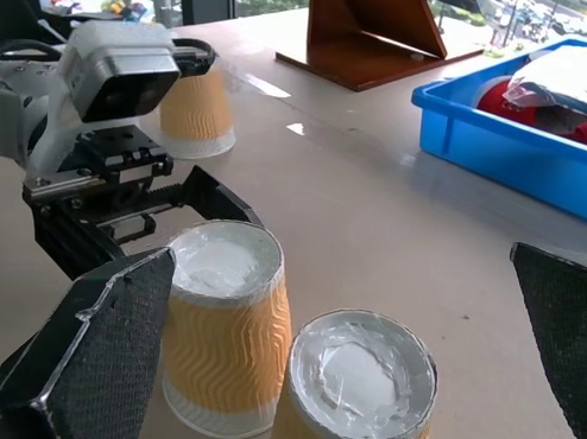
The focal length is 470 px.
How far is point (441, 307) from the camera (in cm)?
30.2
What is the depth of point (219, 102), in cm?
43.9
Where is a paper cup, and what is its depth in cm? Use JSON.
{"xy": [227, 333], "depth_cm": 19.4}
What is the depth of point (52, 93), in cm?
22.8
